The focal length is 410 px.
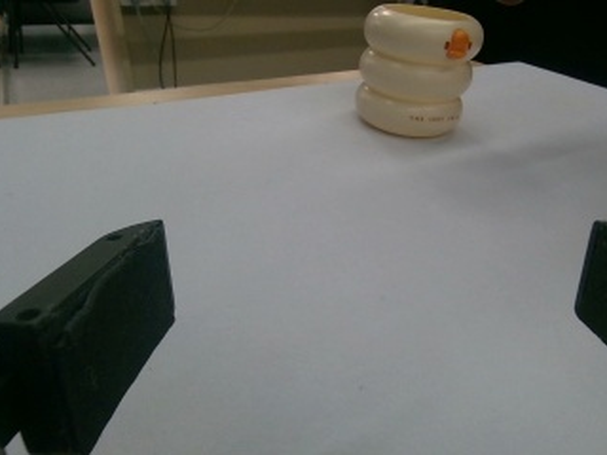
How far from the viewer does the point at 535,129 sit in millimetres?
416

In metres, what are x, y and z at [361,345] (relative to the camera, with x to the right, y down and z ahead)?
(0.026, 0.053, 0.181)

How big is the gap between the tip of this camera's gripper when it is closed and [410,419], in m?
0.086

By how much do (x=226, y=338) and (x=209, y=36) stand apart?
5.048 feet

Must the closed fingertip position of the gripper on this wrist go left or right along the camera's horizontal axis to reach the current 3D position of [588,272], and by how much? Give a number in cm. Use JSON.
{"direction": "right", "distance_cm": 4.5}

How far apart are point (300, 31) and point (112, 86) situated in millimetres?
808

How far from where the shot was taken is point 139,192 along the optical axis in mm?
273

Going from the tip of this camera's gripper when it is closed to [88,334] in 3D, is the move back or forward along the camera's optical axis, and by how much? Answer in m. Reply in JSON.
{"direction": "back", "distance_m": 0.045}

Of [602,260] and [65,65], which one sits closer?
[602,260]

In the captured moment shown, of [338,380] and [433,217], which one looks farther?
[433,217]

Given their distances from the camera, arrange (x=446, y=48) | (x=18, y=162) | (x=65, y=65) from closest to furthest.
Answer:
(x=18, y=162), (x=446, y=48), (x=65, y=65)

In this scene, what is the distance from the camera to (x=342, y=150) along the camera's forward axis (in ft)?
1.131

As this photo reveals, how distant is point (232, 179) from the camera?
29.4 centimetres

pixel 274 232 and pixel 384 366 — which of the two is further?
pixel 274 232

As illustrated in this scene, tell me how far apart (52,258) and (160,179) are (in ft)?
0.304

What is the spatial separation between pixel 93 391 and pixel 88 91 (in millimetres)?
2665

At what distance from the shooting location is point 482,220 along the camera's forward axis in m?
0.269

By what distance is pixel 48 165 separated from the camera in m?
0.295

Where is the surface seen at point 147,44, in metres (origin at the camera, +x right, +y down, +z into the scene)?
(-0.527, -0.620, 1.426)

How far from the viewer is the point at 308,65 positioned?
1.712 metres

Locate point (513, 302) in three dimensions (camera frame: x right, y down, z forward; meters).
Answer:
(0.109, 0.039, 0.207)

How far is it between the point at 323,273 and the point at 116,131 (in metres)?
0.233

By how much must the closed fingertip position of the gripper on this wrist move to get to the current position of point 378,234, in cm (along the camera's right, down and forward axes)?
(2.9, 0.2, 13.9)

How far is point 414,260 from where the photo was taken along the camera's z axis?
23.1 centimetres

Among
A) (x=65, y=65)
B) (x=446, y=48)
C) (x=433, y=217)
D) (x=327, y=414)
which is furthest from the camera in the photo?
(x=65, y=65)

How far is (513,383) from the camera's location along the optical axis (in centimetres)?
16.8

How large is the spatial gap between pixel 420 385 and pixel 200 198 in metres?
0.177
